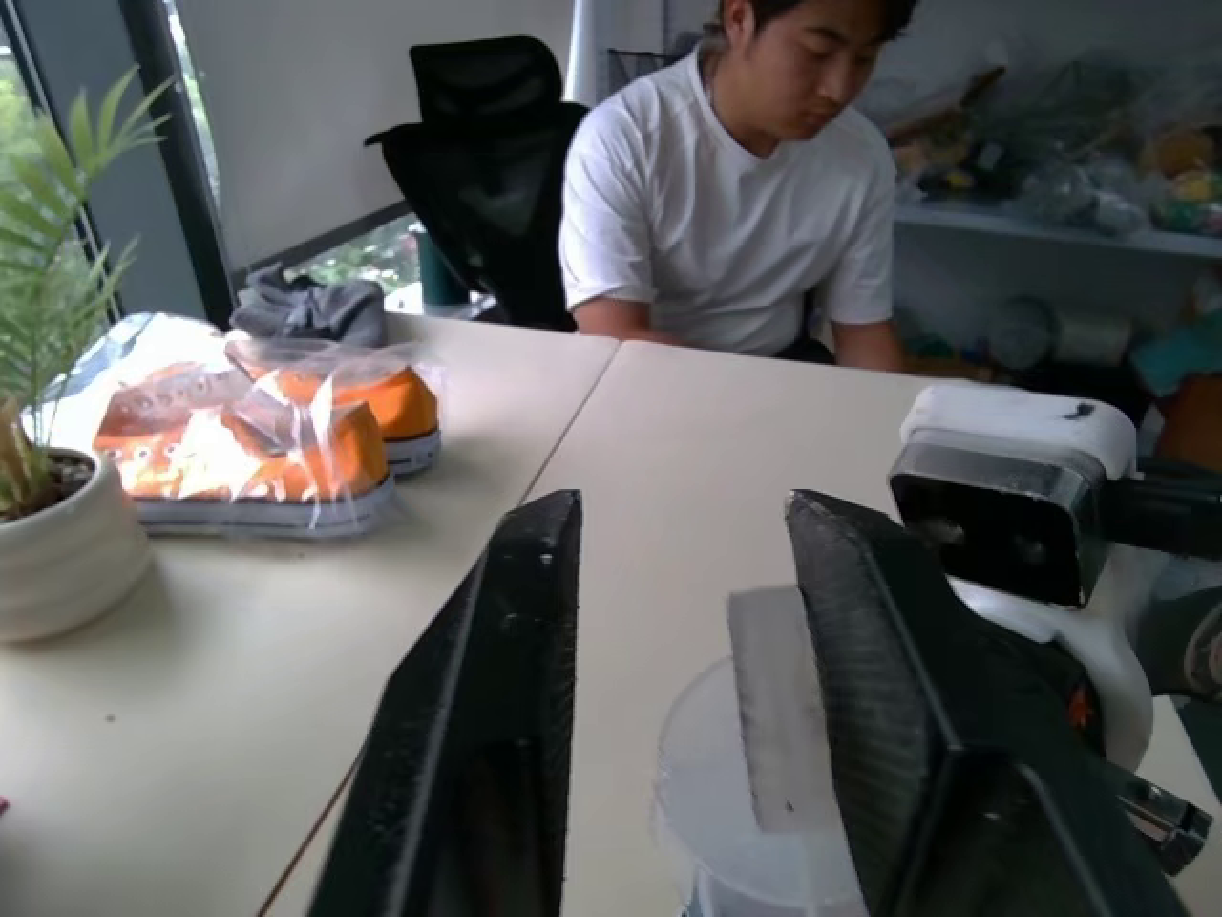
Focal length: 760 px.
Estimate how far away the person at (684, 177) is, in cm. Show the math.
Physical span ~ 44.8 cm
Endpoints: (566, 173), (894, 185)
Span in pixels = sqrt((894 - 566)**2 + (185 - 173)**2) = 328 px
Distance = focal length * physical span / span in pixels = 760 * 44.8 / 328 = 103.8 cm
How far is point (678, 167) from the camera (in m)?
0.937
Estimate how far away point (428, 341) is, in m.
0.736
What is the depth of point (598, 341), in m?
0.764
